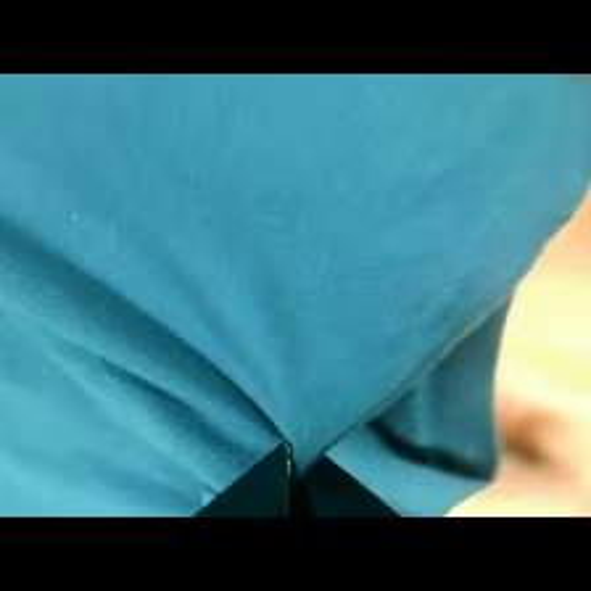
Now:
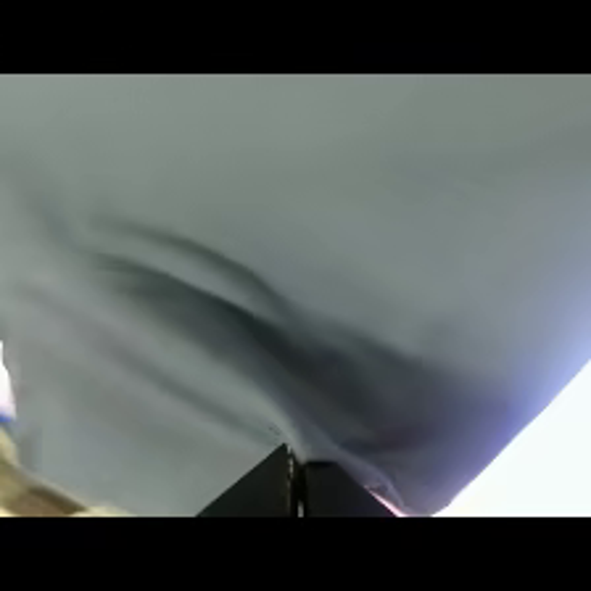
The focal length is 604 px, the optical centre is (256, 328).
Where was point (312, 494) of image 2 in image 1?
on the gripper
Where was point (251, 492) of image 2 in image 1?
on the gripper
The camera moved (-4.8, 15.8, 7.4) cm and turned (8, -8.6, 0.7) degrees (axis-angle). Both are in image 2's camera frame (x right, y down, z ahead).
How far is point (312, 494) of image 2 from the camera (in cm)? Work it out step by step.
Same point in image 1: it moves with the camera, so can't triangulate
Depth by eye ≈ 15.0 cm
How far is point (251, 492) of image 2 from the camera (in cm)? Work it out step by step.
Same point in image 1: it moves with the camera, so can't triangulate
Depth by eye ≈ 14.9 cm
